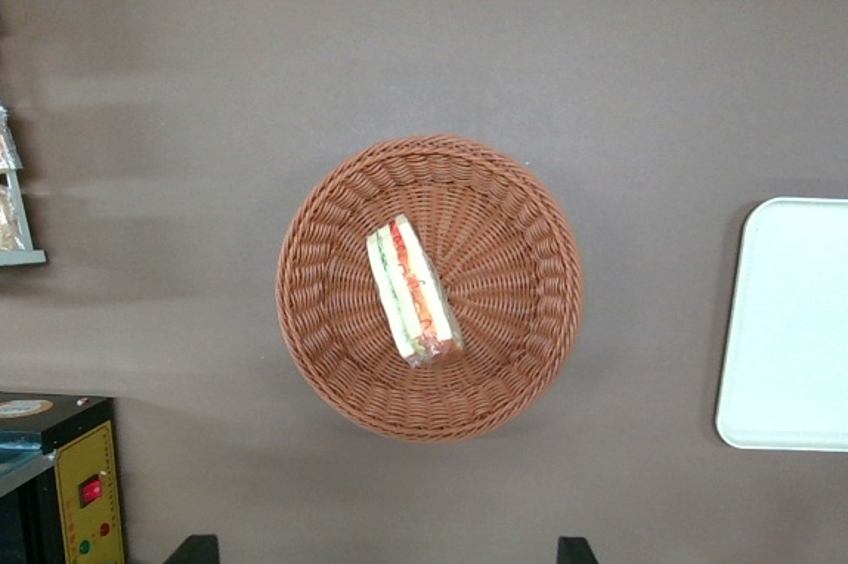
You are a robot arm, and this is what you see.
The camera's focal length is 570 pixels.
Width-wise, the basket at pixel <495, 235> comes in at 29.1 cm.
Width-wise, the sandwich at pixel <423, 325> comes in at 5.3 cm.
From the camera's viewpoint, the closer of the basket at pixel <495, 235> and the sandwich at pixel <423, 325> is the sandwich.
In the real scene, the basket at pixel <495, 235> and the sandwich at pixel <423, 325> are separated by 14.7 cm, point to point.
